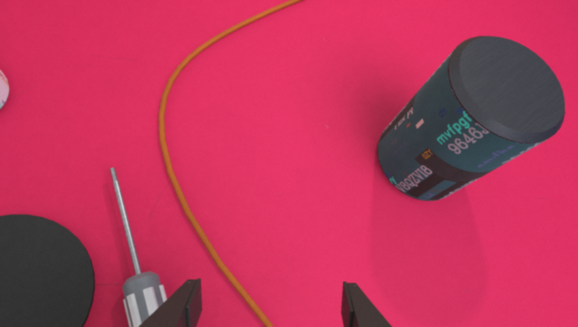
Vertical misalignment, gripper frame, to the can @ (471, 118): how much and which way? I need it in millimeters.

Up: 63 millimetres

Vertical misalignment, gripper frame, to the spot at (266, 172): how much and which way? I need it in millimeters.

Up: 12 millimetres

Vertical misalignment, gripper frame, to the spot at (477, 47): how much and which way? I need it in millimeters.

Up: 101 millimetres

is the gripper right of the coaster @ (43, 274)
(yes/no)

Yes

Within 36 millimetres, is the end effector aimed at the screwdriver @ (142, 285)? (yes/no)

No

